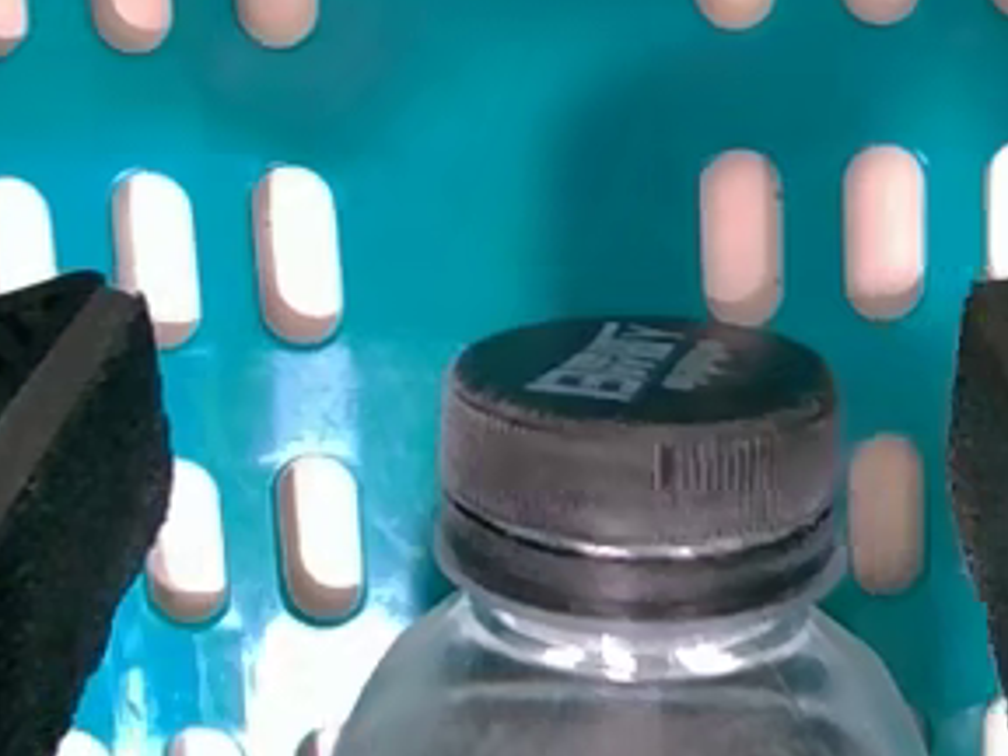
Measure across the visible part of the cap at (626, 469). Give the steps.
Actual span ≈ 3.7 cm
Opposite edges: (442, 469), (834, 469)
Span in pixels = 834 - 442 = 392 px
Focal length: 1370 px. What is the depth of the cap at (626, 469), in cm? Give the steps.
Depth = focal length × actual span / span in pixels = 1370 × 3.7 / 392 = 12.9 cm
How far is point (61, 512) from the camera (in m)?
0.098
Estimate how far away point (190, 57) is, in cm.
16.7
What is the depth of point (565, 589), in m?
0.121
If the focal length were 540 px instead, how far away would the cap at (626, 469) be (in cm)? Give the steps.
Depth = focal length × actual span / span in pixels = 540 × 3.7 / 392 = 5.1 cm
